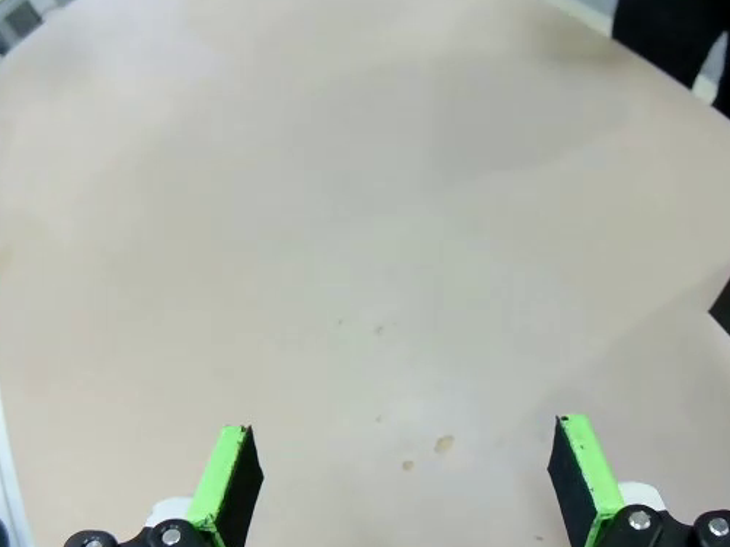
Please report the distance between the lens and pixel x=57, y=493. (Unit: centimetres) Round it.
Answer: I'd estimate 31 centimeters.
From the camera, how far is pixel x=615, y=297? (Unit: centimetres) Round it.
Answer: Approximately 29 centimeters.
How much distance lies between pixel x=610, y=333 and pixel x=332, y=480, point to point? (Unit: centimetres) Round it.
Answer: Roughly 18 centimeters in a straight line.
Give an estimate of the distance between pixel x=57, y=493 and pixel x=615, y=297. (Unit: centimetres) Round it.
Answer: Approximately 39 centimeters.
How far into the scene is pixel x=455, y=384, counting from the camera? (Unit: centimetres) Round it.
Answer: Somewhere near 28 centimeters.
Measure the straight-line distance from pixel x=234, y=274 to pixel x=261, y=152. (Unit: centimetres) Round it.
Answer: Close to 11 centimeters.
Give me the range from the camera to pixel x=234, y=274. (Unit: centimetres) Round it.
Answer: Around 36 centimeters.
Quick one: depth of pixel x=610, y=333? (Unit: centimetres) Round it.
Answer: Looks like 28 centimeters.
